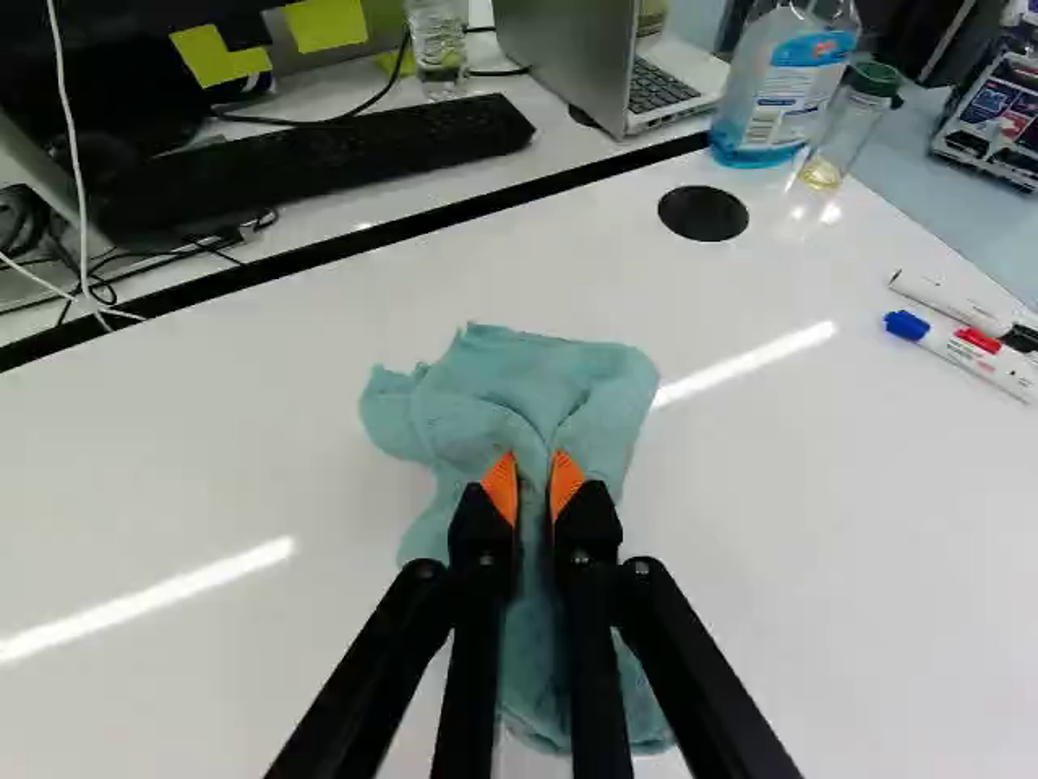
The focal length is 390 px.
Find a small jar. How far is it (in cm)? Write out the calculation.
Pixel: (866, 93)
Endpoints: (828, 114), (868, 136)
Size in pixels = sqrt((868 - 828)^2 + (136 - 114)^2) = 46 px
Actual size: about 4.3 cm
Depth = focal length * actual size / size in pixels = 390 * 4.3 / 46 = 36.5 cm
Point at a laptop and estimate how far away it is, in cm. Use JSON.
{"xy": [574, 44], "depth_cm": 42.9}
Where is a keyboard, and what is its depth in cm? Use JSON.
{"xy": [203, 185], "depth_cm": 37.6}
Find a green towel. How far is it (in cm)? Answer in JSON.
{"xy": [531, 396], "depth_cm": 18.5}
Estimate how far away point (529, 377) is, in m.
0.19
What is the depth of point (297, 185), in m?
0.39
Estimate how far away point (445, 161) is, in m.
0.43
